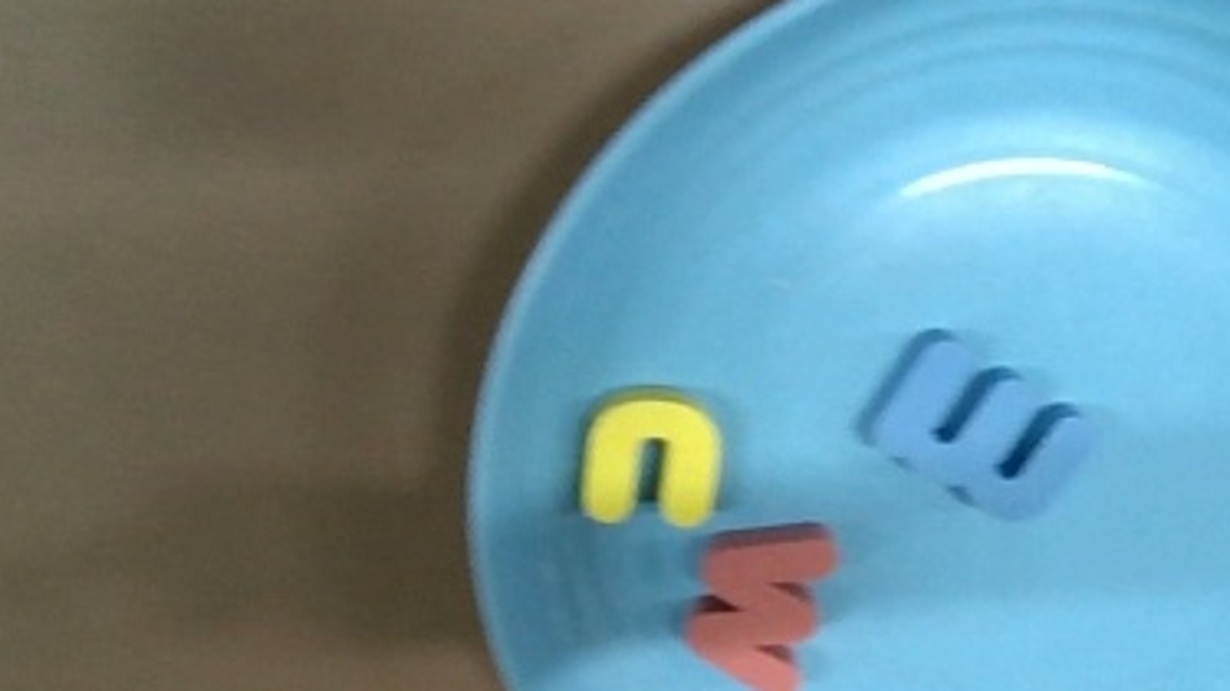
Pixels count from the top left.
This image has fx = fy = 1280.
- Which of the red letter located at <764, 607> or the blue letter located at <981, 422> would come nearer the other if slid leftward in the camera's view?
- The blue letter
- Compared with the spot now at the image centre, does the blue letter located at <981, 422> slip out of the picture later or earlier when the camera turns left?
- Earlier
- If a gradient fades the image to black at its top edge, which of the blue letter located at <981, 422> or the red letter located at <764, 607> would be dimmed more?
- The blue letter
- Reading the picture as a north-up map, is the red letter located at <764, 607> further south than the blue letter located at <981, 422>?
- Yes
